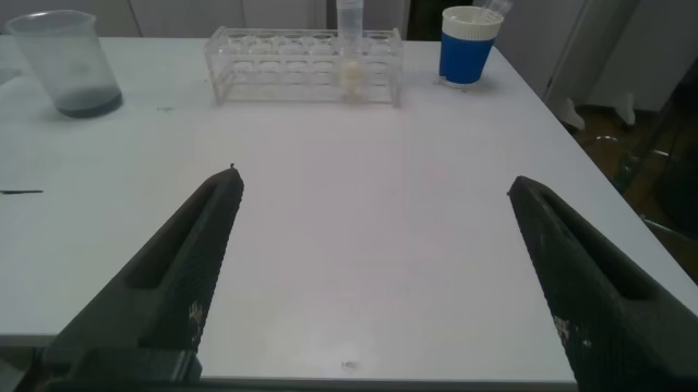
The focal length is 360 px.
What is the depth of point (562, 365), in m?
0.218
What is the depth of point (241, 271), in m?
0.267
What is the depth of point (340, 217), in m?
0.310
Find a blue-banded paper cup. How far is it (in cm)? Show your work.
Position in the image: (471, 25)
Edge pixels: (442, 45), (490, 48)
Apparent span = √((490 - 442)² + (48 - 45)²) = 48 px
Real span ≈ 6.1 cm
Distance = focal length · real span / apparent span = 360 · 6.1 / 48 = 45.8 cm
